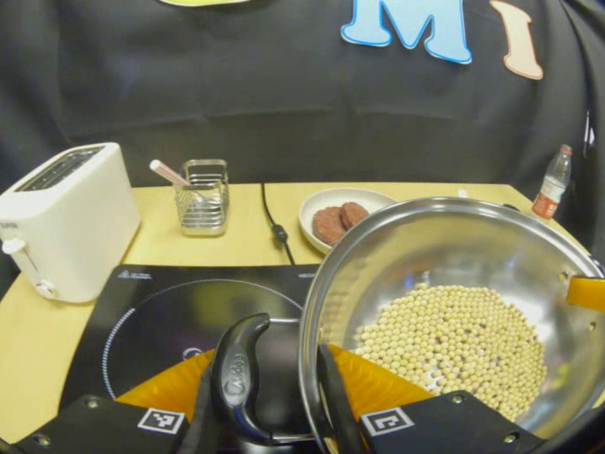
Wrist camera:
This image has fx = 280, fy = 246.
lens-to-point <394, 351> distance ... 18 cm.
measured depth of the white toaster at pixel <67, 219> ... 24 cm.
estimated depth of the induction cooktop at pixel <154, 311> ... 25 cm.
depth to the pot at pixel <460, 267> ... 23 cm.
point <85, 134> camera depth ... 47 cm.
